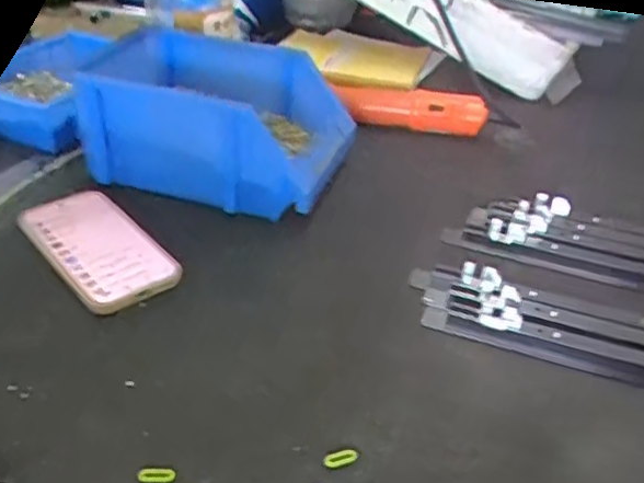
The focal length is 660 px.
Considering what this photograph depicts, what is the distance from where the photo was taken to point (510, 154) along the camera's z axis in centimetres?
77.4

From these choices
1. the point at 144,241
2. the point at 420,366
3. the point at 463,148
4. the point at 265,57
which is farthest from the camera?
the point at 463,148

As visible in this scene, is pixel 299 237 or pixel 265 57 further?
pixel 265 57

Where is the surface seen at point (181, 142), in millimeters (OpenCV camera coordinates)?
(-126, -88, 589)

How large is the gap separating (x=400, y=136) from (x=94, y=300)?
1.261ft

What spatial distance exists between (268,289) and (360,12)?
1.793ft

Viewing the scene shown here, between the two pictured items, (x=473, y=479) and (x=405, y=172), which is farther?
(x=405, y=172)

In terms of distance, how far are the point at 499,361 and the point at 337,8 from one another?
657 mm

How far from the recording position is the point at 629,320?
504mm

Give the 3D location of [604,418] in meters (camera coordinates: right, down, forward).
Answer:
(0.183, 0.115, 0.429)

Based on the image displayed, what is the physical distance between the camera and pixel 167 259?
1.753 feet

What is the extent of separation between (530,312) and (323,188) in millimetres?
234

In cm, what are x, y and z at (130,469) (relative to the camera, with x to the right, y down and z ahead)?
(-11.4, 13.6, 39.5)

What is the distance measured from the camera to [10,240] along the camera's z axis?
557 millimetres

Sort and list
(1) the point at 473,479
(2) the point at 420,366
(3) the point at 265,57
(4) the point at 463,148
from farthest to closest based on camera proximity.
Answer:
(4) the point at 463,148 → (3) the point at 265,57 → (2) the point at 420,366 → (1) the point at 473,479

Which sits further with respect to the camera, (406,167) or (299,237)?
(406,167)

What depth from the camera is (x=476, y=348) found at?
0.49 metres

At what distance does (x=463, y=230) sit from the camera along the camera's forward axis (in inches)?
23.30

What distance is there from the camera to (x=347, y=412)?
1.420 feet

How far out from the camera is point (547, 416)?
42.8cm

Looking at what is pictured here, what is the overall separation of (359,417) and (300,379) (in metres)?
0.05

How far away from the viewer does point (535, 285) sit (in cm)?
54.8

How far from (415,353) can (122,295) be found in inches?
8.83
